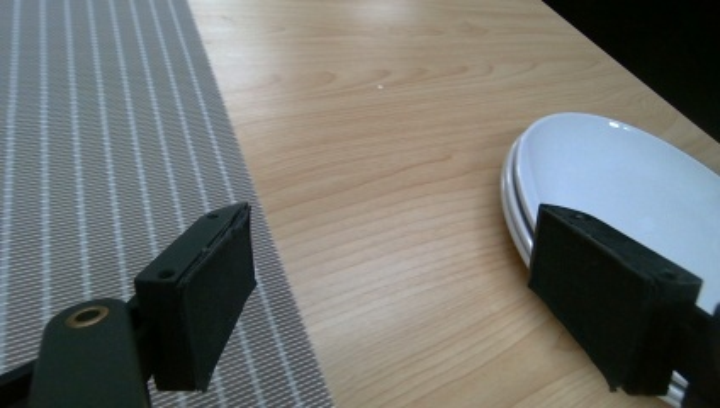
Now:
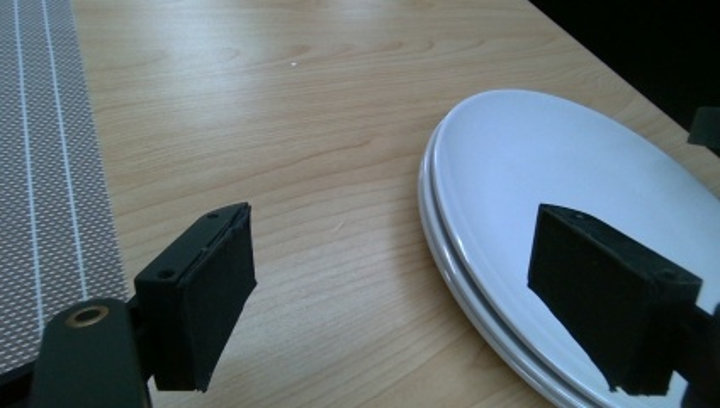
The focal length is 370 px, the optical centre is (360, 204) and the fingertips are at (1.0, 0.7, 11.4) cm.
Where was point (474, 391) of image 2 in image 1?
[559, 368]
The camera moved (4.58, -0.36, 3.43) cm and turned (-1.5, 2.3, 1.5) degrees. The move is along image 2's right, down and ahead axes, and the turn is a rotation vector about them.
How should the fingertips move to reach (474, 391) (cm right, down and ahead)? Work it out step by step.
Match in image 1: (559, 368)
Lens distortion: small
Corrected for the turn = (559, 368) rotated by (1.5, -2.3, -1.5) degrees = (542, 348)
Parallax in x = 542 - 474 = 68 px
Pixels from centre = 542 - 360 = 182 px
Depth = (focal length * move right - pixels from centre * move ahead) / parallax = (370 * 4.58 - 182 * 3.43) / 68 = (1694.6 - 624.26) / 68 = 1070.34 / 68 = 15.7 cm
Right of the camera = (x - centre x) * depth / focal length = (474 - 360) * 15.7 / 370 = 4.8 cm
Down from the camera = (y - centre y) * depth / focal length = (391 - 204) * 15.7 / 370 = 7.9 cm
Offset = (right, down, depth) - fingertips = (4.8, 7.9, 15.7) - (1.0, 0.7, 11.4) = (3.8, 7.2, 4.3) cm
Between the fingers? no
